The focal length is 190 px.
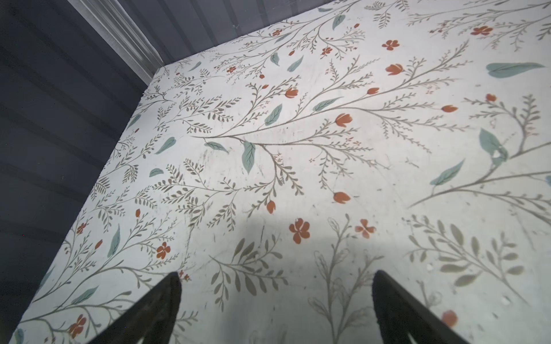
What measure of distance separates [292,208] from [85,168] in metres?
0.34

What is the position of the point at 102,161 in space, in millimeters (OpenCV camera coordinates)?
(-289, -17, 322)

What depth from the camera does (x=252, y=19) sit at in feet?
1.20

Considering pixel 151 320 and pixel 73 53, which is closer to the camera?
pixel 151 320

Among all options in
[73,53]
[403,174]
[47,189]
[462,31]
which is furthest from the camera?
[73,53]

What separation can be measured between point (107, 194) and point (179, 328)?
0.649 feet

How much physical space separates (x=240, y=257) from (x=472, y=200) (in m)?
0.16

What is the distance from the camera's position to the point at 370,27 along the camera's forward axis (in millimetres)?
239

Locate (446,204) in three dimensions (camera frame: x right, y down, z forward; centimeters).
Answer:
(11.0, 2.0, 12.4)

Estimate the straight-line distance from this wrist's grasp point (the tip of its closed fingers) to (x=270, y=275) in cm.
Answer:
4.8

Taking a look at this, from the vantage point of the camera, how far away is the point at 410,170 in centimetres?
14.2

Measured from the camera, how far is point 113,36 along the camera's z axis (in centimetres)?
35.5

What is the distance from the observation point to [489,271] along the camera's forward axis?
0.340 ft

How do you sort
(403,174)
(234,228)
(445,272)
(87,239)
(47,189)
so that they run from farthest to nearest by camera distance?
(47,189), (87,239), (234,228), (403,174), (445,272)

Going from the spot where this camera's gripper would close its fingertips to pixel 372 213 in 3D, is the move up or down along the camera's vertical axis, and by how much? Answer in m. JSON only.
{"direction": "up", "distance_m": 0.024}

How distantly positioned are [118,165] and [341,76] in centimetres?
31.3

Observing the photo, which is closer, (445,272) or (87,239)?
(445,272)

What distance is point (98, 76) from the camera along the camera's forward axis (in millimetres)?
334

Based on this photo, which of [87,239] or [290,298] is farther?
[87,239]

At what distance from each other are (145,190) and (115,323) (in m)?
0.19

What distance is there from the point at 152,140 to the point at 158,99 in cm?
9.7

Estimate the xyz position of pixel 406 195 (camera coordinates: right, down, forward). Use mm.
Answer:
(91, 15, 135)

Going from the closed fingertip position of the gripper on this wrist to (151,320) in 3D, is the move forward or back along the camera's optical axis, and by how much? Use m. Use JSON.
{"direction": "back", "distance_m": 0.021}

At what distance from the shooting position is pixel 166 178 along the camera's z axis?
226mm

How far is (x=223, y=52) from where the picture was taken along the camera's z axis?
0.34m

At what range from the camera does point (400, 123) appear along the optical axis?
0.16 m

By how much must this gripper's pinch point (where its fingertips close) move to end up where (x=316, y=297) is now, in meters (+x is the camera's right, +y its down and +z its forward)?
(0.026, 0.024, 0.029)
